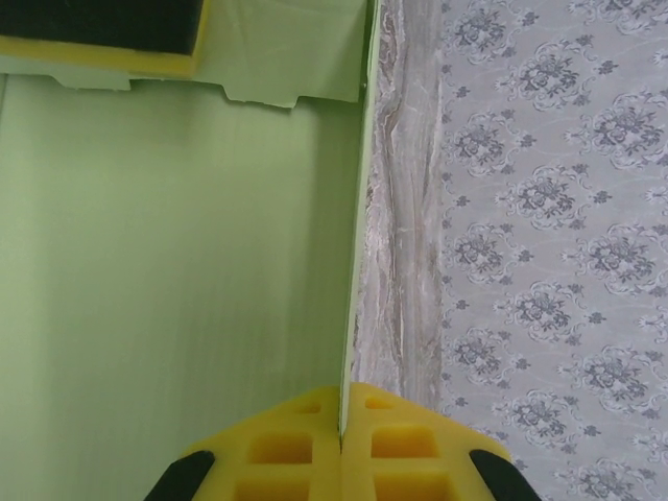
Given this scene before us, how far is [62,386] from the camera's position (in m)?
0.110

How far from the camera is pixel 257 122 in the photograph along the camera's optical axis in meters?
0.114

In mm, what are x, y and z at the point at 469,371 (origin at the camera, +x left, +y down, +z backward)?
(-153, 137, -464)

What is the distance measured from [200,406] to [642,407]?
0.435 metres

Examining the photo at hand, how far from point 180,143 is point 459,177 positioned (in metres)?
0.382

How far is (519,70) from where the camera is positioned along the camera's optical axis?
15.84 inches

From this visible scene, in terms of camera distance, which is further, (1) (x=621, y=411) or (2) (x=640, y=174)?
(1) (x=621, y=411)

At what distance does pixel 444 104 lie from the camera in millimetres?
444

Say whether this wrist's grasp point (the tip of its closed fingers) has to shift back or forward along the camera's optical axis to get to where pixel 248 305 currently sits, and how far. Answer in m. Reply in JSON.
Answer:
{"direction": "forward", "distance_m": 0.024}

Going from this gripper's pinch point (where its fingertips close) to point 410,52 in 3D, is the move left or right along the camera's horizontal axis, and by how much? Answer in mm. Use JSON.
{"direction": "right", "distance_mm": 64}

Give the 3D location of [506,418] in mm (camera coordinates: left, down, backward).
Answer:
(-190, 185, -448)

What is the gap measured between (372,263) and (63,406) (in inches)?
8.69

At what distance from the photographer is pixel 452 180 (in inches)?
17.73

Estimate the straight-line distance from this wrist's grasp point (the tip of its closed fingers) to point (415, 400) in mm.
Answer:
324

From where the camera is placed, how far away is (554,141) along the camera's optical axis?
394mm

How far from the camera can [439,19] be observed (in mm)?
411

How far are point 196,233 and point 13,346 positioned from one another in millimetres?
55

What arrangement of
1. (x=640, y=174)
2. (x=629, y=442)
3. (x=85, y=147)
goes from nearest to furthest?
(x=85, y=147)
(x=640, y=174)
(x=629, y=442)

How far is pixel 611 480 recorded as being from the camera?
0.402 metres

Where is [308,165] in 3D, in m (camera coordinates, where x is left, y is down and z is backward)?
(0.008, -0.024, -0.115)

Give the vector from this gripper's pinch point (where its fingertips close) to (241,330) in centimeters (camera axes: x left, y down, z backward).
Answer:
(2.8, -1.2, -2.5)

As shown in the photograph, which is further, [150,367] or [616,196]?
[616,196]

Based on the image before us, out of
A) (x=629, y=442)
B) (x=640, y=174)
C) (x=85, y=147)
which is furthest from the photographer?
(x=629, y=442)

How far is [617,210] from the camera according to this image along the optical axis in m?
0.374

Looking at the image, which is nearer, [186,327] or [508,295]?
[186,327]

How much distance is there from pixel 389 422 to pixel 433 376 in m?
0.385

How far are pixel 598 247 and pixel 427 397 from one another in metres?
0.221
